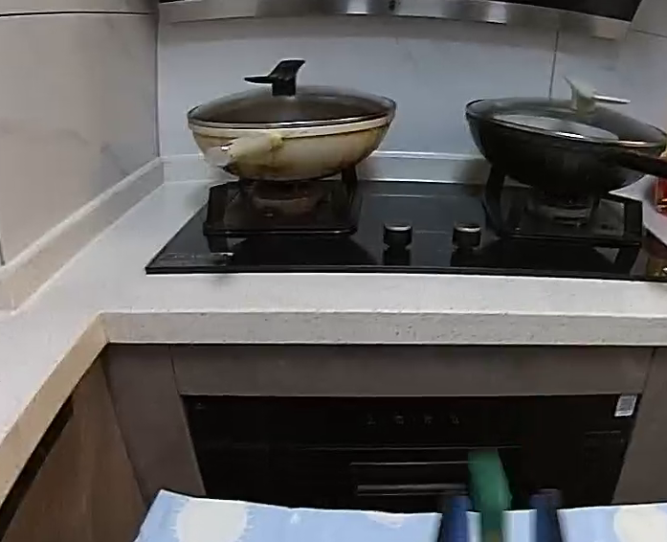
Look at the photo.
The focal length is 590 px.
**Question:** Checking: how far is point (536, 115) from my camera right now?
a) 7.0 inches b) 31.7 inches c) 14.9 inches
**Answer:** b

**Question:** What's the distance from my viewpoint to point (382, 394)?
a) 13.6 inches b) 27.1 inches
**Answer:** b

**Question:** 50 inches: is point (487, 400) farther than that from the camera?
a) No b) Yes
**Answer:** a

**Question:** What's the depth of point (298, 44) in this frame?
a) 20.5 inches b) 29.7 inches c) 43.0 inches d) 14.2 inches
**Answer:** c

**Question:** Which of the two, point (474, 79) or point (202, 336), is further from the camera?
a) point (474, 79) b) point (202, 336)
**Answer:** a

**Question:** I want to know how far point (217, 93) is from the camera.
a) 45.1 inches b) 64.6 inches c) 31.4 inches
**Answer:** a

